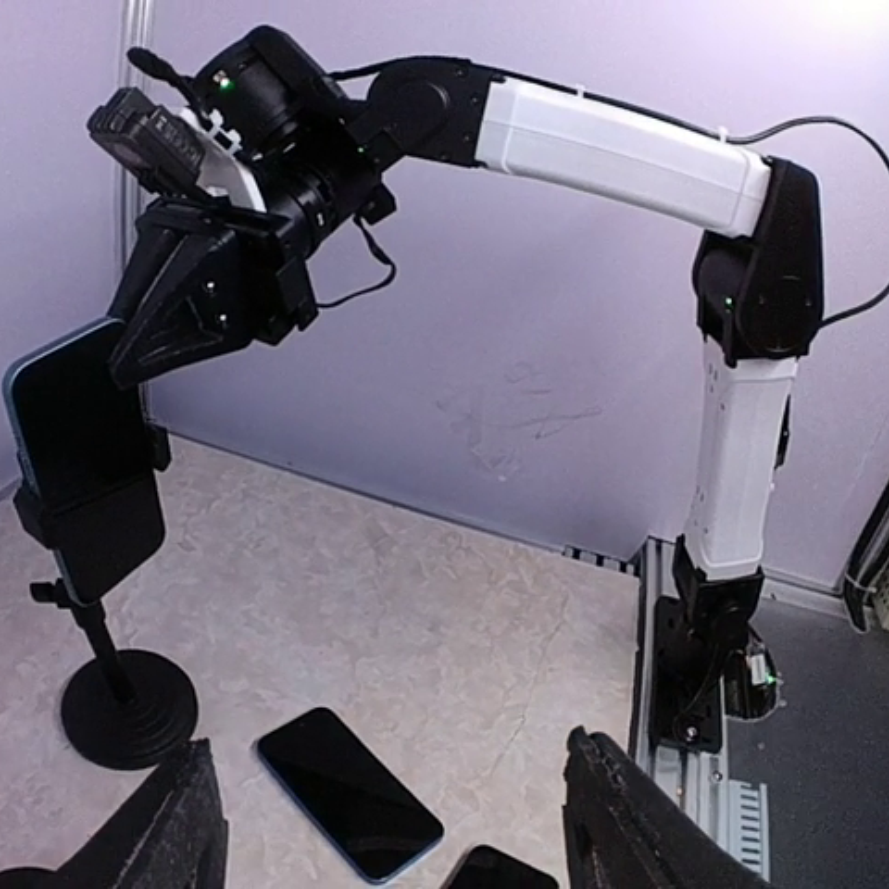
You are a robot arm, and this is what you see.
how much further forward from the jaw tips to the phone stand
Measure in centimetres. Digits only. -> 25.9
